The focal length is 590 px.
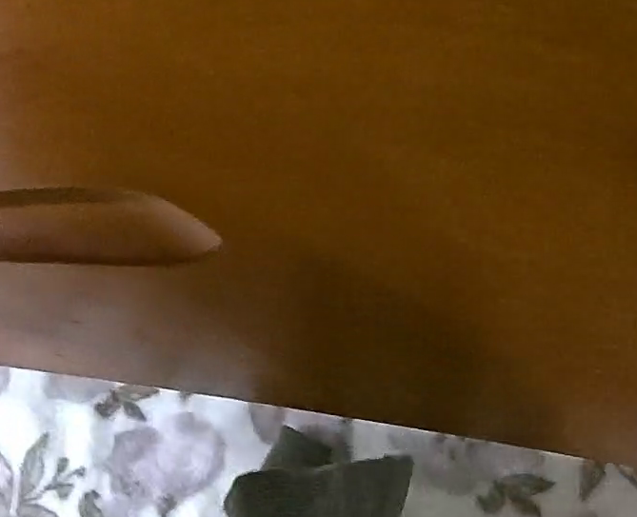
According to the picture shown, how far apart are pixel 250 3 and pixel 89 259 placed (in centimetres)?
6.5

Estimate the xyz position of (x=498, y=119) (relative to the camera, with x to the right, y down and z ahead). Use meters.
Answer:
(0.020, -0.016, 0.062)

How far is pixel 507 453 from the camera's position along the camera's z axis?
25.3 cm

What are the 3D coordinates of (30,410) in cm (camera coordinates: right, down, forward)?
(-15.8, 7.7, 28.5)

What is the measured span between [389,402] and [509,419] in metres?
0.028

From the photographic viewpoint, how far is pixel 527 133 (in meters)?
0.063

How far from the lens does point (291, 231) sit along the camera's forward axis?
8.7 centimetres

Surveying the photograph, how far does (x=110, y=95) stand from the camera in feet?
0.227

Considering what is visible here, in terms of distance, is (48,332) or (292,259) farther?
(48,332)

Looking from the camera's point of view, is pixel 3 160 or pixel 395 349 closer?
pixel 3 160

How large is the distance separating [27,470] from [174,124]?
0.265 metres

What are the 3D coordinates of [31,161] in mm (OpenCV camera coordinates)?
(-42, -17, 81)

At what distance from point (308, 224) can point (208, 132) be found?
0.021 m

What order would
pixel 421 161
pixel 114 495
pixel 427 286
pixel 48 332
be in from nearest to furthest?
pixel 421 161
pixel 427 286
pixel 48 332
pixel 114 495

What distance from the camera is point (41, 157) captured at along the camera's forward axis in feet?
0.263

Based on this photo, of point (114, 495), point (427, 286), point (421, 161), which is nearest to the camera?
point (421, 161)

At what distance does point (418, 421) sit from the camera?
0.135m

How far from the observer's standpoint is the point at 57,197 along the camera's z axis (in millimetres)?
89

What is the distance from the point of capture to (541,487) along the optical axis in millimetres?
242

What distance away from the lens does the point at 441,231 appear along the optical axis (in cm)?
8.0

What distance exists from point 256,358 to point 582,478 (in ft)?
0.649
